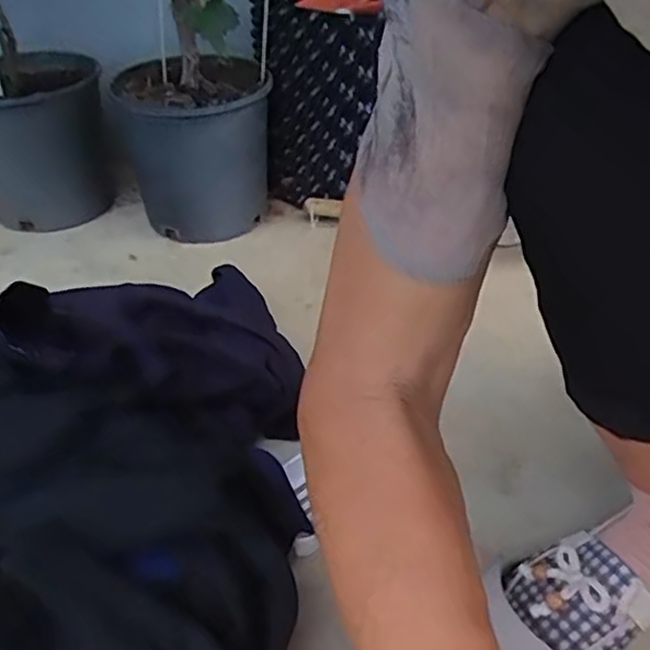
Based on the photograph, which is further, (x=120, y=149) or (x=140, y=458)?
(x=120, y=149)

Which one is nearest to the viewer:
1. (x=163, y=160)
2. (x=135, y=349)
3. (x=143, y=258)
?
(x=135, y=349)

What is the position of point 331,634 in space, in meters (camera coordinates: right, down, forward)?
(0.005, 0.241, 0.548)

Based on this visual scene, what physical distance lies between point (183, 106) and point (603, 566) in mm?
735

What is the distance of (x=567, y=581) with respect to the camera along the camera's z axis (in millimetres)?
493

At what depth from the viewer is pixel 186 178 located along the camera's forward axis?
3.216ft

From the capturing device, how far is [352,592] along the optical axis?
293mm

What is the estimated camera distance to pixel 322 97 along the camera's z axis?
39.53 inches

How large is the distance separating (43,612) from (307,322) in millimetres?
473

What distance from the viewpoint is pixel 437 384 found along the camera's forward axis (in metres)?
0.34

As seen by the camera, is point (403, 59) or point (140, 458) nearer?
point (403, 59)

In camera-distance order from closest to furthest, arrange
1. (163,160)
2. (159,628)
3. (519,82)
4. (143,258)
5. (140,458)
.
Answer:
(519,82)
(159,628)
(140,458)
(163,160)
(143,258)

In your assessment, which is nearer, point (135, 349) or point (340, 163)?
point (135, 349)

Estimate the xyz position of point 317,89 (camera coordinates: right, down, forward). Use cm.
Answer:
(-1.1, -33.6, 100.2)

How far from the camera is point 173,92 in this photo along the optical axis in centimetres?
95.4

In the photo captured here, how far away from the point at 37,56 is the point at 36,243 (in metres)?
0.40

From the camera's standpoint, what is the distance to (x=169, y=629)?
48.9 cm

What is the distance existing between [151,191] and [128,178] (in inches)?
10.03

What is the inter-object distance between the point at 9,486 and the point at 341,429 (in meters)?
0.33

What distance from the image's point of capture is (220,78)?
103.2 centimetres

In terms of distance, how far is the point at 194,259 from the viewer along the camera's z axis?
1.06 m

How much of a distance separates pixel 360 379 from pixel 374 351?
1.6 cm

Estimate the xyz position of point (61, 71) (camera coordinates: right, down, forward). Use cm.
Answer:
(-43.3, -41.7, 116.3)
